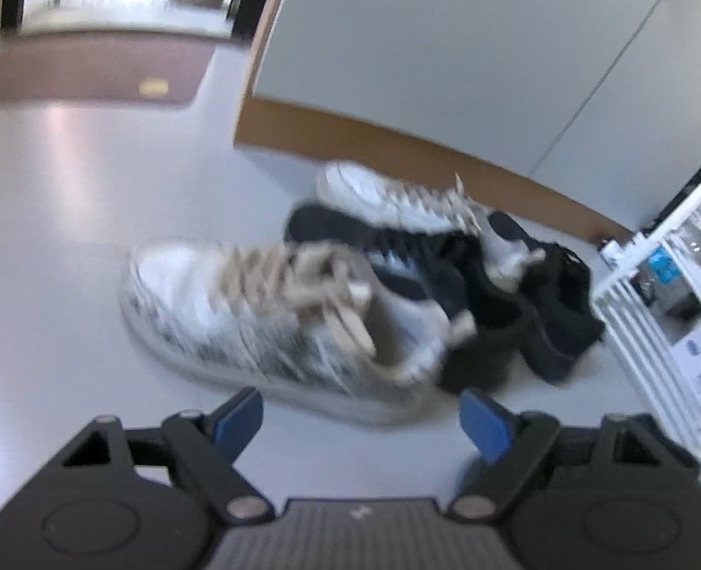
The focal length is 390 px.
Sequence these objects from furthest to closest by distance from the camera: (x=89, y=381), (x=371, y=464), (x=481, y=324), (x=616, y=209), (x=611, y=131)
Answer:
1. (x=616, y=209)
2. (x=611, y=131)
3. (x=481, y=324)
4. (x=371, y=464)
5. (x=89, y=381)

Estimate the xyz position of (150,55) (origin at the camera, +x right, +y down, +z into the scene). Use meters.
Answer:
(-0.421, -0.485, 0.619)

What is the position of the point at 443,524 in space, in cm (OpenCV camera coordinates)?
(1.5, 3.8, 5.1)

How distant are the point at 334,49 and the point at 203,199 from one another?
9.52 inches

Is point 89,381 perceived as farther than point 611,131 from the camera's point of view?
No

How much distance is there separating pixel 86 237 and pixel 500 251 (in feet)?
1.530

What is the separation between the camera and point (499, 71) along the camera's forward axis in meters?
0.442

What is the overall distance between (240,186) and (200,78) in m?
0.339

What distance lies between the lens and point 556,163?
59.2 cm

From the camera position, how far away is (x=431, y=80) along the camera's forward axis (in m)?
0.452

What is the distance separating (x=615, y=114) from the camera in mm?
498

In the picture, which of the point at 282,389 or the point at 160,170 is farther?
the point at 160,170

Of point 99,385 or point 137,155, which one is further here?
point 137,155

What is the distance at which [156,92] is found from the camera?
0.537m

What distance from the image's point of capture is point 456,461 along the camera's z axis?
336 millimetres

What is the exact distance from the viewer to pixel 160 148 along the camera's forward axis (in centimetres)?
45.4

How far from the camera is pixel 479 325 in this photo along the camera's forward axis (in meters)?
0.339

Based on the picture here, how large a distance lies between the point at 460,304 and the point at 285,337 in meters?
0.153

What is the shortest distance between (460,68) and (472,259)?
271 millimetres

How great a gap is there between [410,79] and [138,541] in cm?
52.4

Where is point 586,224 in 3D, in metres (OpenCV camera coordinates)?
(0.539, -0.144, 0.750)

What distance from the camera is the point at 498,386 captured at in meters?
0.406

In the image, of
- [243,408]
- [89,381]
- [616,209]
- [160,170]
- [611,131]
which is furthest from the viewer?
[616,209]
